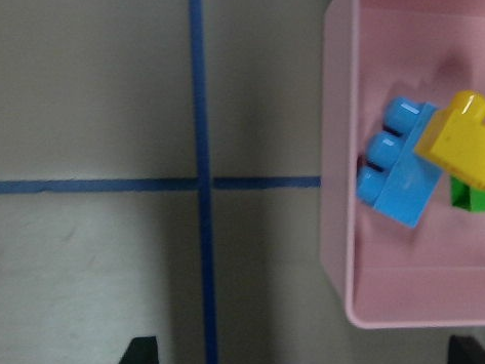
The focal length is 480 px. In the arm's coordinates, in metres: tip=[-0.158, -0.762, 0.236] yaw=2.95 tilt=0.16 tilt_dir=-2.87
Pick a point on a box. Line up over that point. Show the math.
Box: at (338, 131)
Where the gripper would land: (245, 231)
Gap right in the image ≈ 0.061 m
Gap up in the image ≈ 0.079 m
Image right, in the arm's axes = (cos(yaw), sin(yaw)) = (cos(2.95), sin(2.95)) = (-0.982, 0.190)
Image up, in the arm's axes = (-sin(yaw), cos(yaw)) = (-0.190, -0.982)
Move = gap right × image right + gap up × image up = 0.061 × (-0.982, 0.190) + 0.079 × (-0.190, -0.982) = (-0.075, -0.066) m
New position = tip + move = (-0.158, -0.762) + (-0.075, -0.066) = (-0.233, -0.828) m
Length of the move = √((-0.075)² + (-0.066)²) = 0.100 m
Lined up already (within 0.02 m)? 0.100 ≥ 0.02, so no
